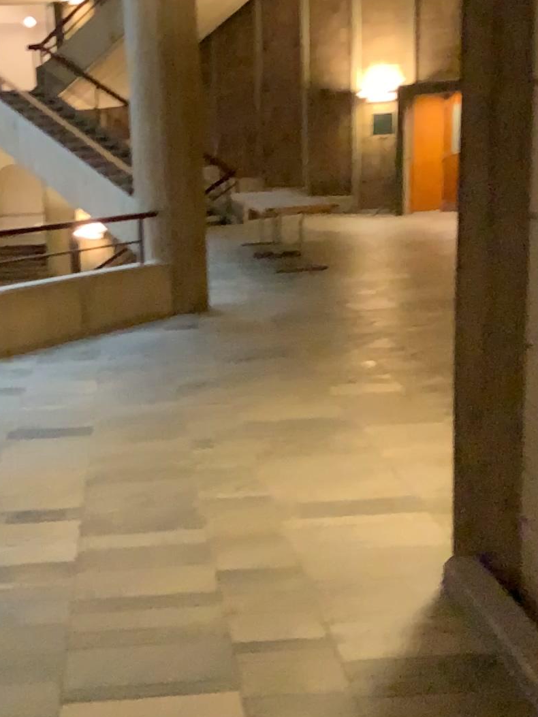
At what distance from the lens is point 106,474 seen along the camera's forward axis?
4897 millimetres

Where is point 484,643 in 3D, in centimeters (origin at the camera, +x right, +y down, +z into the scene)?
(63, 84, 321)

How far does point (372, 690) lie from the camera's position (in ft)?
9.76

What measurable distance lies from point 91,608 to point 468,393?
144 centimetres

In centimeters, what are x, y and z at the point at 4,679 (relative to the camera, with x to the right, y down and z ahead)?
(-76, 92, 304)

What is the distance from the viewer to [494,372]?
3583mm

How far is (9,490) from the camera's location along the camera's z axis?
15.4ft

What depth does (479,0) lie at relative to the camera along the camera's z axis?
11.0ft

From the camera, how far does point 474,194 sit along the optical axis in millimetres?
3519

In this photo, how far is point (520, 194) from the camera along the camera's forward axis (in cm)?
338

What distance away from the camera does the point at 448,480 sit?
454 cm

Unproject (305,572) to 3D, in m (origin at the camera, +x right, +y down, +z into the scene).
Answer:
(0.13, 0.75, 3.78)

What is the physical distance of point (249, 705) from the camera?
2898 millimetres
